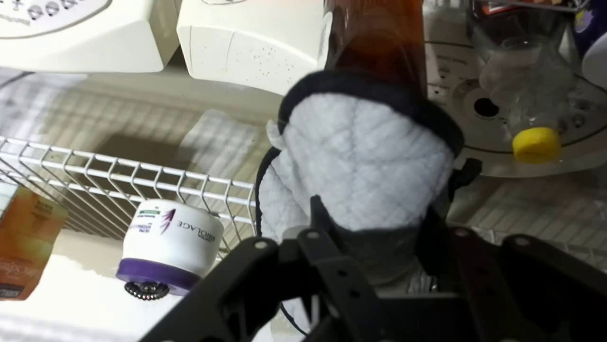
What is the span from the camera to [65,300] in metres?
0.609

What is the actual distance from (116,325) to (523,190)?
75.1 centimetres

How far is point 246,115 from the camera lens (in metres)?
0.797

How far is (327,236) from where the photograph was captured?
12.4 centimetres

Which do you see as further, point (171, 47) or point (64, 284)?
point (64, 284)

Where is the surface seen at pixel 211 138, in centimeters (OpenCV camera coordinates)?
(-20.7, -7.7, 76.9)

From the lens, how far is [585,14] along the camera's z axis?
1.110ft

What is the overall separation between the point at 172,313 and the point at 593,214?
76.8 cm

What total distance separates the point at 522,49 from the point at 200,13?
39.1 centimetres

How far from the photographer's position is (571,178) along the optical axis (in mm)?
624

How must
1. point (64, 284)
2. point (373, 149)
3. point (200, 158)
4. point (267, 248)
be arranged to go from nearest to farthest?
point (267, 248) → point (373, 149) → point (64, 284) → point (200, 158)

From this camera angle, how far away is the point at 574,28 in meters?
0.352

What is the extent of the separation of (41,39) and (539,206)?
826 mm

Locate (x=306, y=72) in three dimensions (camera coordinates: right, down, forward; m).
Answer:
(0.001, -0.143, 0.491)

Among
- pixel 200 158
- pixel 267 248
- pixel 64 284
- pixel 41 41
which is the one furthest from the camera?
pixel 200 158

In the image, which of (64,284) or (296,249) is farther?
(64,284)

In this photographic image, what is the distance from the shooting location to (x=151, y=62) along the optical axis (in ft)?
1.721

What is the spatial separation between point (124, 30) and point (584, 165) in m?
0.677

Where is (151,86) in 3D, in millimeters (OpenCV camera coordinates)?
(-364, -206, 822)

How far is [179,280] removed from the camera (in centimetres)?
35.9

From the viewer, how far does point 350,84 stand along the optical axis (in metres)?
0.135

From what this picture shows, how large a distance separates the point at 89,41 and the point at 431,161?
50.3cm

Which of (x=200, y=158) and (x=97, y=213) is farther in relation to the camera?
(x=200, y=158)
